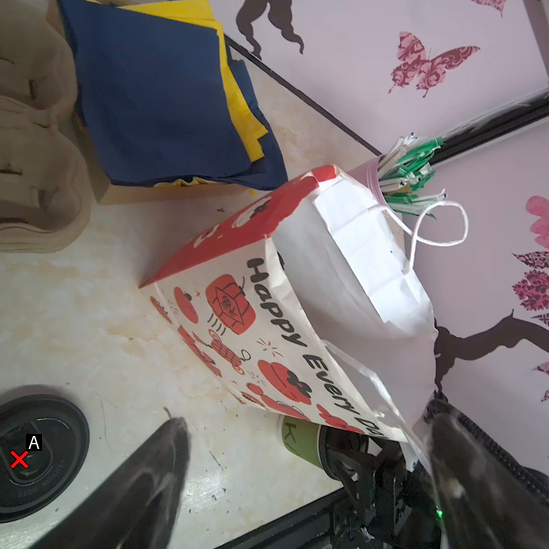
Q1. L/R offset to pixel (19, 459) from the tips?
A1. 9.3 in left

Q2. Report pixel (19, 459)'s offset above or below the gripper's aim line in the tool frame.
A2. 6.4 in down

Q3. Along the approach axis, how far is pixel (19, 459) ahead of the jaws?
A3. 3.9 in

